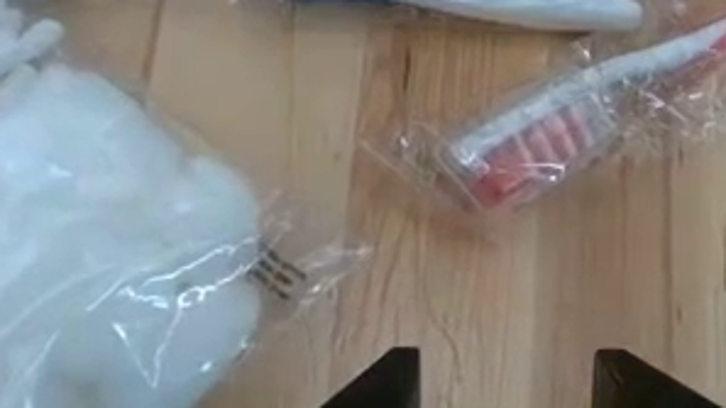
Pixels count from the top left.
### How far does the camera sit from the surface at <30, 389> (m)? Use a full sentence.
The distance from the camera to the surface at <30, 389> is 0.131m.

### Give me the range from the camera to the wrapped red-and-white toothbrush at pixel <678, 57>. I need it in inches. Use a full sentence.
The camera is separated from the wrapped red-and-white toothbrush at pixel <678, 57> by 7.8in.

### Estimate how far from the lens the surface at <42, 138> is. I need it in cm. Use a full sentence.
From the viewpoint of this photo, the surface at <42, 138> is 14.6cm away.

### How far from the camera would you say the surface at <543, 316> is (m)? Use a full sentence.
Seen from the camera, the surface at <543, 316> lies at a depth of 0.173m.

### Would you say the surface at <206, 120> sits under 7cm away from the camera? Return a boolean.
false

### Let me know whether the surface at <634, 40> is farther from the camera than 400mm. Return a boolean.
false

